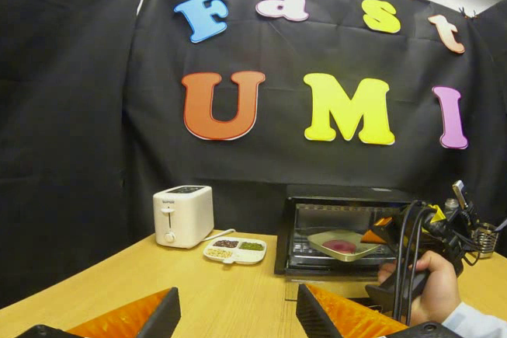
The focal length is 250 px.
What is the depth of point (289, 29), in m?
0.776
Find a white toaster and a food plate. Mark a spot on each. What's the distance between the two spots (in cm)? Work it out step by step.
White toaster: at (183, 203), depth ≈ 58.3 cm
Food plate: at (228, 250), depth ≈ 58.1 cm
Difference across the image ≈ 16.8 cm
Depth difference = 58.3 - 58.1 = 0.2 cm
Straight-line distance = sqrt(difference across the image^2 + depth difference^2) = sqrt(16.8^2 + 0.2^2) = 16.8 cm
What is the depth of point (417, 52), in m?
0.679
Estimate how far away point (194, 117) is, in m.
0.840
